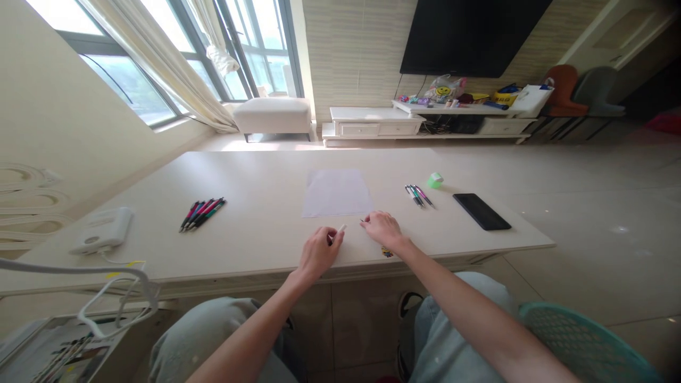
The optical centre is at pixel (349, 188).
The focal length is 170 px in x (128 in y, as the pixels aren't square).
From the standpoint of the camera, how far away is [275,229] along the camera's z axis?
1.711m

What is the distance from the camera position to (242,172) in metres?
1.621

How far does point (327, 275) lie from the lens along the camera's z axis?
0.526 m

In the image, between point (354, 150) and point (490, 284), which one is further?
point (354, 150)

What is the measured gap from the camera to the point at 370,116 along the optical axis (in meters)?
1.635

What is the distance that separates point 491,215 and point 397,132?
146.8cm

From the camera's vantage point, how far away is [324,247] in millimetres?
340

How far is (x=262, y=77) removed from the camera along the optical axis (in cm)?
333.0

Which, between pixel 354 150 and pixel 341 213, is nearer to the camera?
pixel 341 213

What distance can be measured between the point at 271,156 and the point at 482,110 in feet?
7.024

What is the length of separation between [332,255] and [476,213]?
431 millimetres

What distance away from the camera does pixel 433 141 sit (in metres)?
2.007

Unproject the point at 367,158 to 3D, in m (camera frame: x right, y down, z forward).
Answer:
(0.203, -0.449, 1.887)

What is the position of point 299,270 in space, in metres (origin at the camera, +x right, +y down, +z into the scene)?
(-0.093, 0.203, 0.315)

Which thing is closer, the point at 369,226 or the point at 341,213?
the point at 369,226

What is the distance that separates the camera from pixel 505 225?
0.453 metres

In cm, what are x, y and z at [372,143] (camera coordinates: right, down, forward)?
(25.8, -66.4, 185.7)

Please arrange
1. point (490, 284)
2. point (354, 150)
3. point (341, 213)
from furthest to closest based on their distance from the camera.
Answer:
point (354, 150)
point (341, 213)
point (490, 284)

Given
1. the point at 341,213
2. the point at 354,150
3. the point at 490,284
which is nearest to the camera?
the point at 490,284

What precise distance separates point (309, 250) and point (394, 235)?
176mm

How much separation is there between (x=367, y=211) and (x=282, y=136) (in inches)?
69.27

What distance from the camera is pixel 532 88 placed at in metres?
1.569

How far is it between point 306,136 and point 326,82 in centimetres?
68.9
